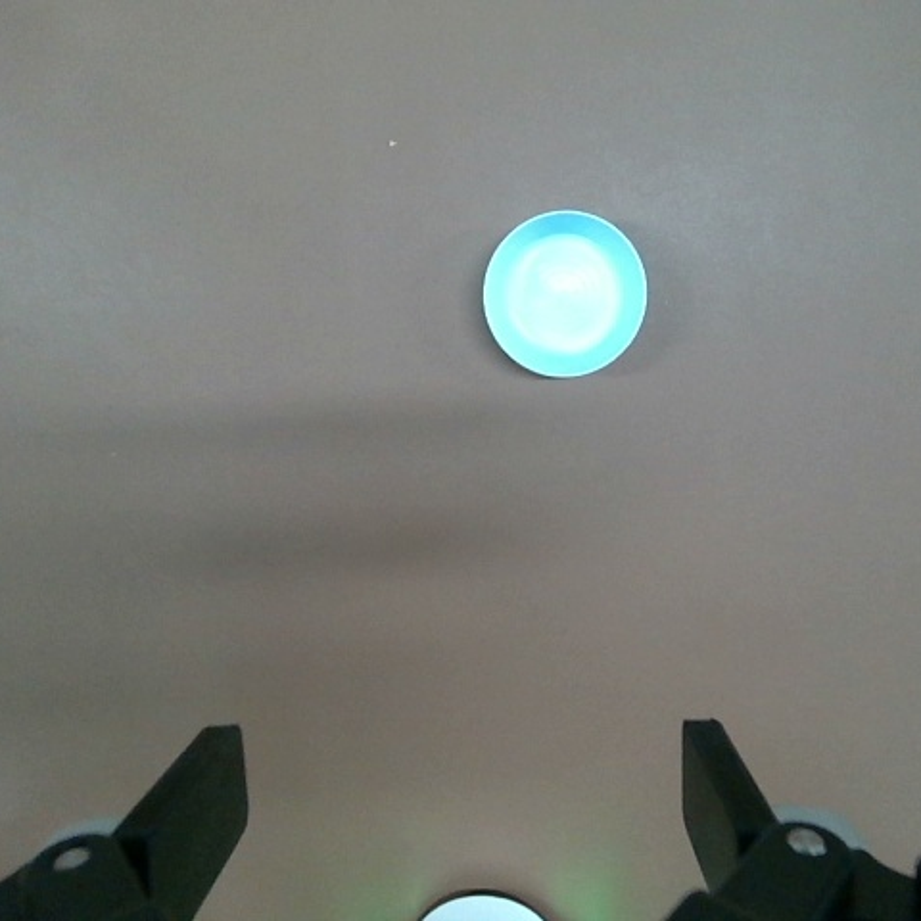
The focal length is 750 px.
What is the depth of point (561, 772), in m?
0.665
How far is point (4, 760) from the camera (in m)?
0.684
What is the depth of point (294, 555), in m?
0.634
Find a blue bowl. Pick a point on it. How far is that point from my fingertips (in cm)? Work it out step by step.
Where the fingertips would meet: at (464, 733), depth ≈ 16.4 cm
Blue bowl: at (563, 294), depth ≈ 57.8 cm
Ahead = object depth - fingertip depth = 57.8 - 16.4 = 41.4 cm
Right of the fingertips ≈ 5.0 cm
Down from the fingertips ≈ -19.1 cm
Distance = sqrt(ahead^2 + right^2 + down^2) = sqrt(41.4^2 + 5.0^2 + (-19.1)^2) = 45.9 cm
